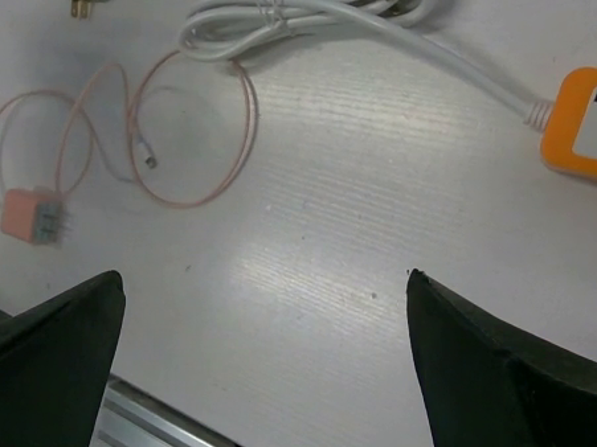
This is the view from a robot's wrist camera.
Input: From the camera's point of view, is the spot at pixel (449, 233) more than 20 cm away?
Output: Yes.
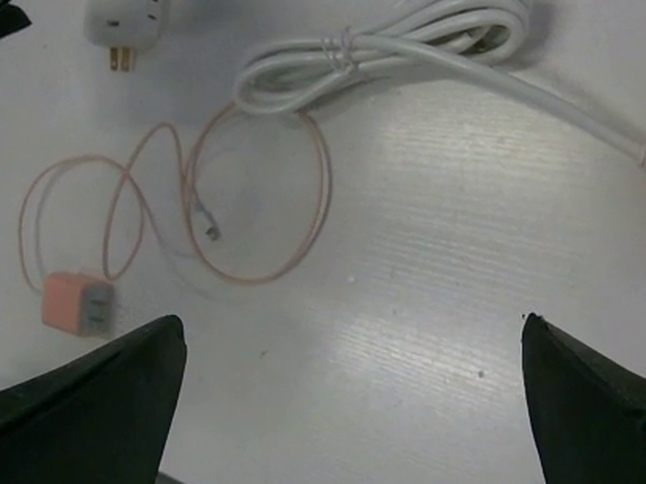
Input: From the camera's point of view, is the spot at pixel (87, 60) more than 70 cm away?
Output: No.
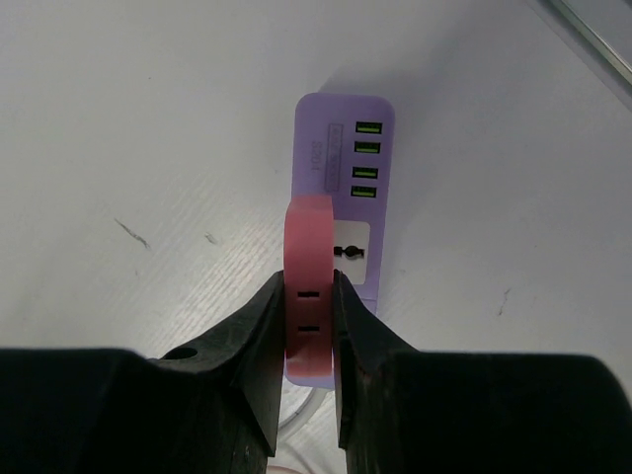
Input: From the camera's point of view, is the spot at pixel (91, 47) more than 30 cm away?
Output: No.
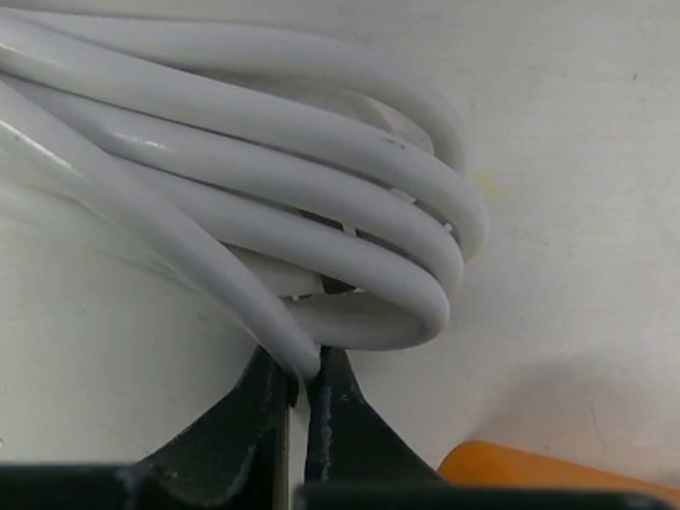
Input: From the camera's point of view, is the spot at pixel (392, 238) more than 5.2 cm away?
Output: Yes.
